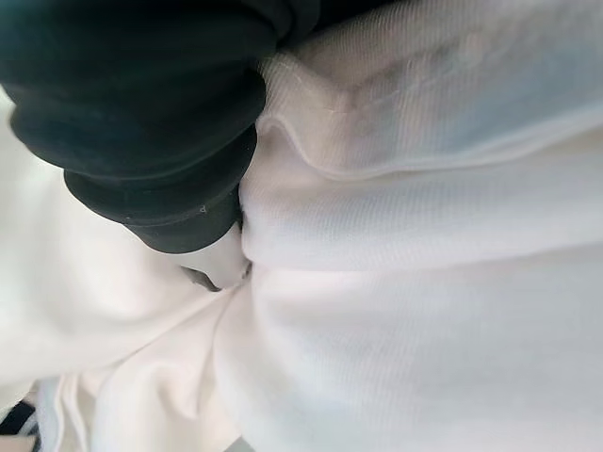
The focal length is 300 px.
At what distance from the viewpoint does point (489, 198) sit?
6.6 centimetres

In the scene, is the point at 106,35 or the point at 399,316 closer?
the point at 106,35

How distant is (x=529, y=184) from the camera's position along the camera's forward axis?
65 millimetres

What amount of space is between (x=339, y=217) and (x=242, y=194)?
2.4 centimetres

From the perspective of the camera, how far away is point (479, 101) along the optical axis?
0.064 metres

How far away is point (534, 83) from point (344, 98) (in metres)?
0.040

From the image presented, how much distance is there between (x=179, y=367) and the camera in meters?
0.101

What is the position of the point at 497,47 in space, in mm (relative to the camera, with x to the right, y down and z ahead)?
(44, -40, 62)

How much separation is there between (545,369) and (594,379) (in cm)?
1.0

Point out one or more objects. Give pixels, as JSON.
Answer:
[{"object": "dark cover", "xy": [141, 112]}]

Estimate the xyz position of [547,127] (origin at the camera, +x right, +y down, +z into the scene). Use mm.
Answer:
(54, -24, 62)

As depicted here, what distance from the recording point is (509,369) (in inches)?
2.83

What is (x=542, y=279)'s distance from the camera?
0.071m

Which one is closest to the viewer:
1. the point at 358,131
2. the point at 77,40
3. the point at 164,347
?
the point at 77,40

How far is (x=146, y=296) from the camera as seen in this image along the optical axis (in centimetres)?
8.9

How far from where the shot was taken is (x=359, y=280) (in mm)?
70

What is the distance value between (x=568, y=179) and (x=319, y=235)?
5.4cm

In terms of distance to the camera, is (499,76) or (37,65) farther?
(499,76)
